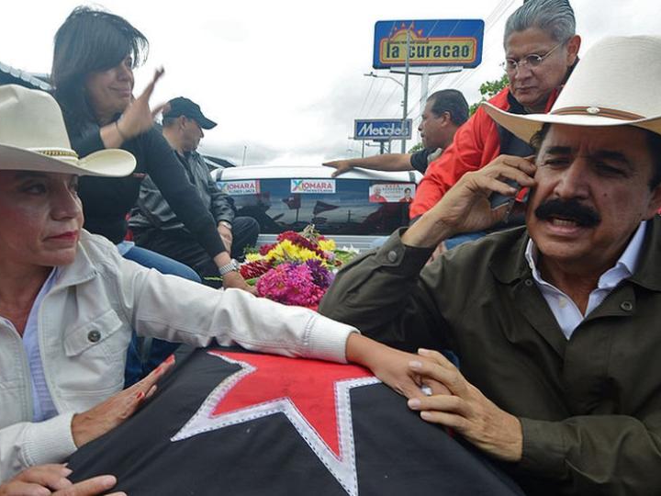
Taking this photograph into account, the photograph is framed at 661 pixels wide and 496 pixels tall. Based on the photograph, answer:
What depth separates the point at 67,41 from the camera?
2.36 m

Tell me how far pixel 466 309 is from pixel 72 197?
1347mm

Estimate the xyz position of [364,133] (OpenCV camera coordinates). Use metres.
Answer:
(1.92, -6.44, 28.62)

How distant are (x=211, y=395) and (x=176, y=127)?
3.50 metres

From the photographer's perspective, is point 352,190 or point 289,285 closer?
point 289,285

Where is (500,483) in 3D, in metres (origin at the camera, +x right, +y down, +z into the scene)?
(0.39, 0.54, 1.17)

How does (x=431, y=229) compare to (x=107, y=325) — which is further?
(x=431, y=229)

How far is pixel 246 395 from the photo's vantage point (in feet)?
4.25

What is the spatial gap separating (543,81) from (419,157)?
7.25 ft

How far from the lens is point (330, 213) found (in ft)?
16.0

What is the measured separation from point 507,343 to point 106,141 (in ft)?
6.23

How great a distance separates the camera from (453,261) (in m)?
1.89

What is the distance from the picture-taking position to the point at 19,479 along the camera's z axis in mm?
1171

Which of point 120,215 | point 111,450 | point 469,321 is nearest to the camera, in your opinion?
point 111,450

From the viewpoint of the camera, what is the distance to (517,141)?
2.78 metres

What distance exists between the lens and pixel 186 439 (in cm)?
120

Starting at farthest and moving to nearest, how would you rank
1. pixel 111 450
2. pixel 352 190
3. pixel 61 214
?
pixel 352 190, pixel 61 214, pixel 111 450

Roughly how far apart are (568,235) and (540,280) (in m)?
0.18

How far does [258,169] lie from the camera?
5.02m

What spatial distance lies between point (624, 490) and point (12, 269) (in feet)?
6.03

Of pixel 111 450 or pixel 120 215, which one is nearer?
pixel 111 450

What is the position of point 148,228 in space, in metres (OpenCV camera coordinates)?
(-1.40, -0.15, 3.84)

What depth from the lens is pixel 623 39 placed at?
5.61 feet
